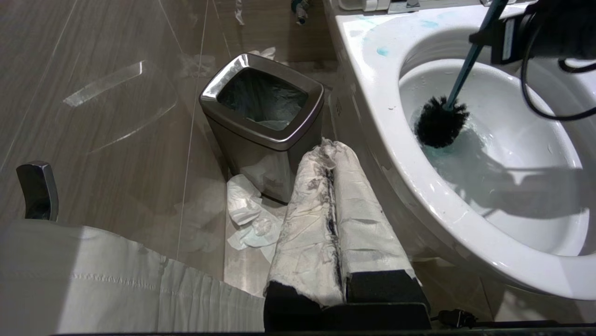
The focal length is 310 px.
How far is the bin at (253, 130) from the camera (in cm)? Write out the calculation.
True size ≈ 29.3 cm
Endpoints: (231, 172), (288, 66)
Size in the image = √((288 - 231)² + (172 - 66)²) = 120 px
Depth = focal length × true size / size in the image = 310 × 29.3 / 120 = 75.7 cm
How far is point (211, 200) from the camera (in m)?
0.658
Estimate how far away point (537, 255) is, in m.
0.336
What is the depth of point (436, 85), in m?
0.564
